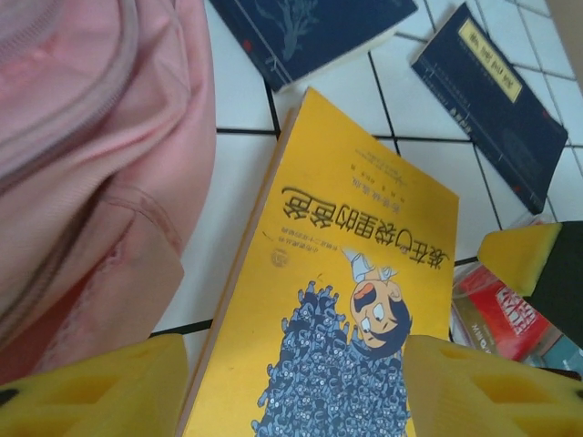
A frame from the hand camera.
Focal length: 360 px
> Compare the depth of the surface at (563, 285) and the yellow book at pixel (347, 272); which is closer to the camera?
the surface at (563, 285)
> Compare the depth of the surface at (479, 51) and the surface at (521, 292); which is closer to the camera?
the surface at (521, 292)
> Compare the depth of the surface at (551, 174) and the surface at (445, 117); which is closer to the camera?
the surface at (445, 117)
